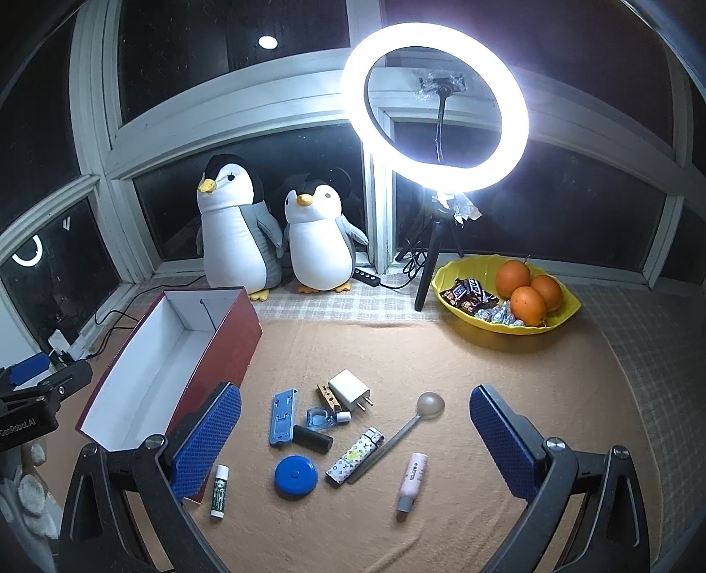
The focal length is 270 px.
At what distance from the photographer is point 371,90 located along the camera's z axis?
13.24 inches

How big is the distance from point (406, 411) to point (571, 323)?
384mm

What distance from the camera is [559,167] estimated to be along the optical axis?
40.1 centimetres

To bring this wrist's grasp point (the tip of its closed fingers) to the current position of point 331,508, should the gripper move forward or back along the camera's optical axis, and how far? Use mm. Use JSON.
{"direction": "forward", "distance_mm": 111}

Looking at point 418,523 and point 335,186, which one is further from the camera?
point 335,186

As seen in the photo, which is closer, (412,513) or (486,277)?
(412,513)

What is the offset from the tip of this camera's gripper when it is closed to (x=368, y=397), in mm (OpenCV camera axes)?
(17, 84, 217)

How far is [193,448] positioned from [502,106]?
36.5 centimetres

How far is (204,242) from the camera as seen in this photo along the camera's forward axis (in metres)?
0.488

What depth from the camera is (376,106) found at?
1.167ft

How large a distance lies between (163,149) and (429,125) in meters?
0.555

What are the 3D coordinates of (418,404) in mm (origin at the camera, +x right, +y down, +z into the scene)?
(85, 128, 333)

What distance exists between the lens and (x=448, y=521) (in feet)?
0.700

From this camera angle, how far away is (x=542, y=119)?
316 mm

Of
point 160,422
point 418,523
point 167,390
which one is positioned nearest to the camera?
point 418,523

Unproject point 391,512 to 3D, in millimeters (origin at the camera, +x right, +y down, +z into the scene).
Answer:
(41, 224, 232)

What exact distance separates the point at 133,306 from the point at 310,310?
0.524 metres

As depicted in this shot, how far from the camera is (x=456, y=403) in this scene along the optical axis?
0.333 m

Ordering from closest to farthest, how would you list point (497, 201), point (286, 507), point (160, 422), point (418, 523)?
point (418, 523), point (286, 507), point (160, 422), point (497, 201)

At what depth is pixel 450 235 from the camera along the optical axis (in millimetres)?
562

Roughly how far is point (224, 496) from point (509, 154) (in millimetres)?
539

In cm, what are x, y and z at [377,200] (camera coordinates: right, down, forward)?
(4.2, -19.4, 47.2)

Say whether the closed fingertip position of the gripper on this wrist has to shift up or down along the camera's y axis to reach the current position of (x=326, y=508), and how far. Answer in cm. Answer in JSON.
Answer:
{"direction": "down", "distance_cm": 18.8}

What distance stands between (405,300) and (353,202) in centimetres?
23.0

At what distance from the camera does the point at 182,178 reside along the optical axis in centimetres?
51.6

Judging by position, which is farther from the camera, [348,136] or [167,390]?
[348,136]

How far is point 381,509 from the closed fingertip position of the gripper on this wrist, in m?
0.215
